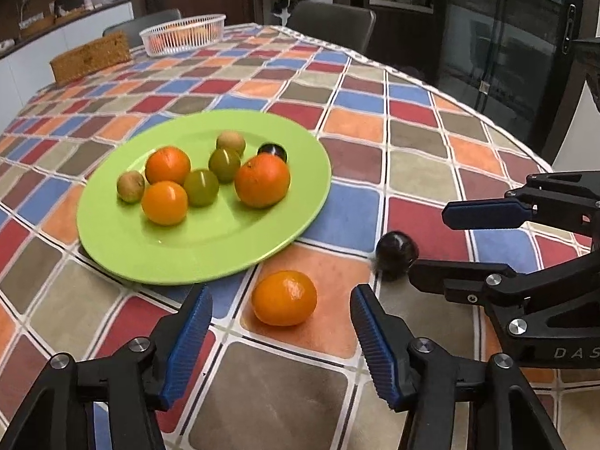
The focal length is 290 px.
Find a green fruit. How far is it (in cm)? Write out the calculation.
Pixel: (201, 183)
Edges: (195, 169), (208, 205)
Apparent span = √((208 − 195)² + (205 − 169)²) = 38 px
Physical span ≈ 2.9 cm
Distance from the camera = focal length × physical span / apparent span = 290 × 2.9 / 38 = 22.1 cm
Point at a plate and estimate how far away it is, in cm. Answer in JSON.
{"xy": [222, 238], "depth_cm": 19.3}
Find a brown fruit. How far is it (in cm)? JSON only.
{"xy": [131, 185], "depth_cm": 21.4}
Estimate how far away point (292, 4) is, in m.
1.691
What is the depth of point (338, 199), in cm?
23.0
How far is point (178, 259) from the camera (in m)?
0.175
